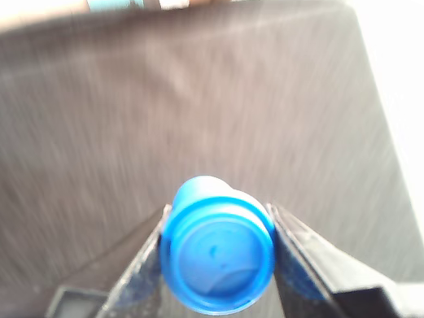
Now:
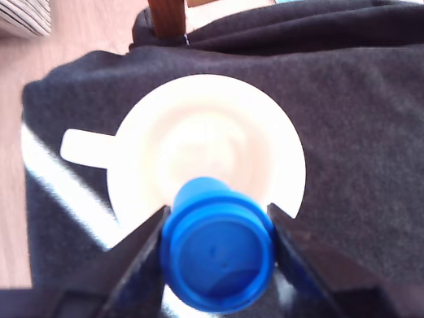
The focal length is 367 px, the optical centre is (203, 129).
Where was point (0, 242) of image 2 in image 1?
out of view
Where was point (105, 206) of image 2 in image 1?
out of view
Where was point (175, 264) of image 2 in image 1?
moved
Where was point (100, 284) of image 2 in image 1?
on the gripper
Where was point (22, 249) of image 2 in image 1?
out of view
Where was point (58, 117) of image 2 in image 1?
out of view
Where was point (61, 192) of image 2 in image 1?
out of view
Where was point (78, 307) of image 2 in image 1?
on the gripper
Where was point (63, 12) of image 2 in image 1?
out of view
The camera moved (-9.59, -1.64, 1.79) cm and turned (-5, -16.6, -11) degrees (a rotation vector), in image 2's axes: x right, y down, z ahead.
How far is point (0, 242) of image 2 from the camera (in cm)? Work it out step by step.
In image 1: out of view, so can't triangulate
Depth ≈ 79.2 cm
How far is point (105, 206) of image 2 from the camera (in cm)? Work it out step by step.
In image 1: out of view, so can't triangulate
Depth ≈ 22.9 cm
